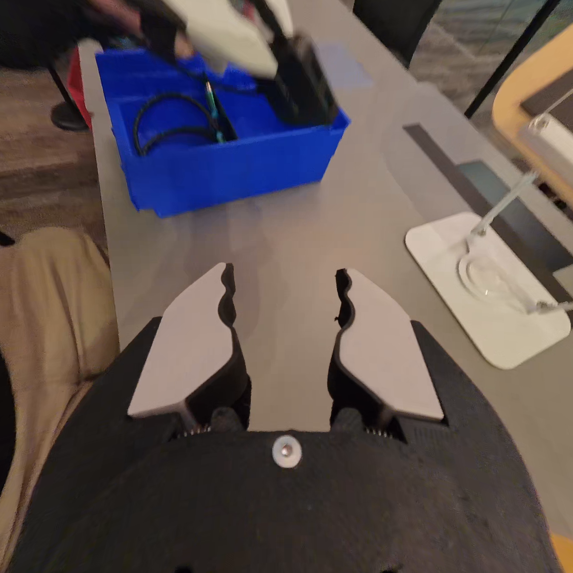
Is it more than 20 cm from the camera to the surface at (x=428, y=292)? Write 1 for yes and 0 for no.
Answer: 1
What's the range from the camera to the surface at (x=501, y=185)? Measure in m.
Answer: The camera is 0.468 m from the surface at (x=501, y=185).
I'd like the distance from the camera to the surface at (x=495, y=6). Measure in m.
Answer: Looks like 3.027 m.
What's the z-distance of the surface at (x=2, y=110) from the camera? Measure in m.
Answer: Roughly 1.309 m from the viewpoint.
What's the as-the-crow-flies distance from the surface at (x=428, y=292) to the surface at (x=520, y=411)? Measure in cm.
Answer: 17.0 cm
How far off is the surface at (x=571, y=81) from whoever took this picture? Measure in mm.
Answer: Its depth is about 228 mm.
